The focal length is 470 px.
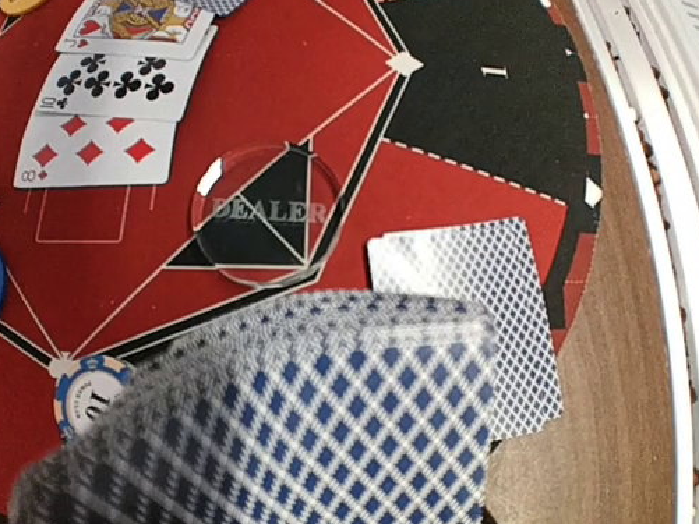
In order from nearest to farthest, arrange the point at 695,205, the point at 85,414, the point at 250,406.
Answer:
the point at 250,406 → the point at 85,414 → the point at 695,205

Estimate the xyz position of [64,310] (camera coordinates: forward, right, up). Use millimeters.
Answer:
(173, -121, -20)

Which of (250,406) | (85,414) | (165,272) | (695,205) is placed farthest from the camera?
(695,205)

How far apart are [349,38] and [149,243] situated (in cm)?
13.5

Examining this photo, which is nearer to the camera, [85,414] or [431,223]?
[85,414]

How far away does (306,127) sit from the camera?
0.199 metres

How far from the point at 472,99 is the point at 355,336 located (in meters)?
0.187

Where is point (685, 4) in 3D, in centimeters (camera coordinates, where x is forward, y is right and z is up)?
(24.3, 24.1, 18.5)

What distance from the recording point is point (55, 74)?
7.75 inches

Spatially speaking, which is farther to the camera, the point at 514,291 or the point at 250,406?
the point at 514,291

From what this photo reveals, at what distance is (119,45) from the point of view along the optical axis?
0.664ft

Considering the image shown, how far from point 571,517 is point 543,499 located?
1.7 cm

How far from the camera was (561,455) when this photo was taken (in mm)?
169

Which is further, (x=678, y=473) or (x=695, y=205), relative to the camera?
(x=695, y=205)

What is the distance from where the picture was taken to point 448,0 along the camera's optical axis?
8.82 inches

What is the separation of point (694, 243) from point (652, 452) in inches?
4.21

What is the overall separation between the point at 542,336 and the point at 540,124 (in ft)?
0.331

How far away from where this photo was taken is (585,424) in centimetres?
17.2

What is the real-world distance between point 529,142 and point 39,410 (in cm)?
24.7

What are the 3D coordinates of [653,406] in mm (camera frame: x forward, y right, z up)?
(175, 137, -65)

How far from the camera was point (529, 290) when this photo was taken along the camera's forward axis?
0.180 m

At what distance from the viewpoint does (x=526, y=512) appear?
0.162m

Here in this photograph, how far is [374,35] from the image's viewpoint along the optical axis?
0.214 metres
